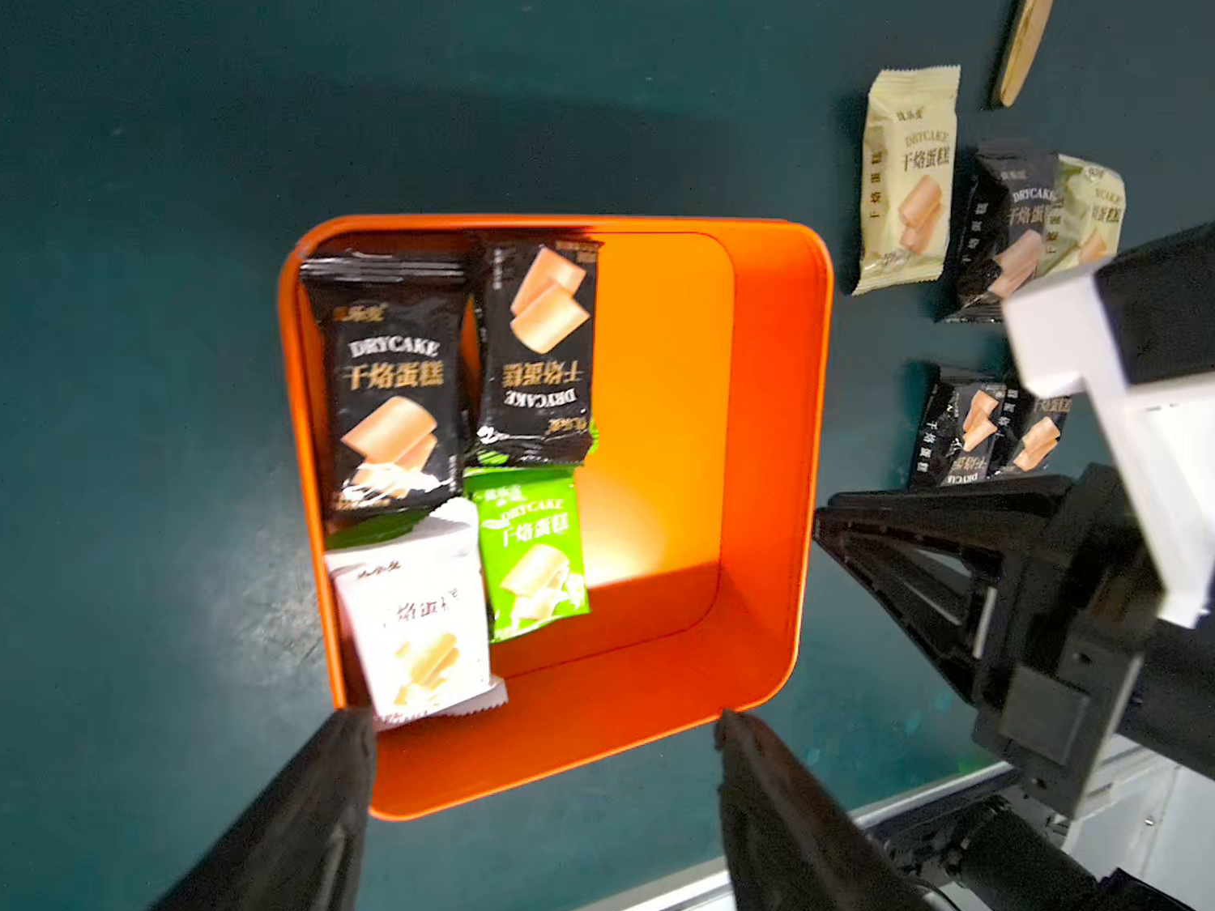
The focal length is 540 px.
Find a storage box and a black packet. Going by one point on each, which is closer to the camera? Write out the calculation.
Storage box: pixel (697, 475), depth: about 25.8 cm
Black packet: pixel (389, 303), depth: about 17.0 cm
Compare the depths: 17.0 < 25.8
Answer: black packet
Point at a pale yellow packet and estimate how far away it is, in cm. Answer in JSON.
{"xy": [913, 124], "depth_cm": 23.9}
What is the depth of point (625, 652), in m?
0.264
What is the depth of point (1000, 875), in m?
0.376
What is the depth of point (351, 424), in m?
0.171
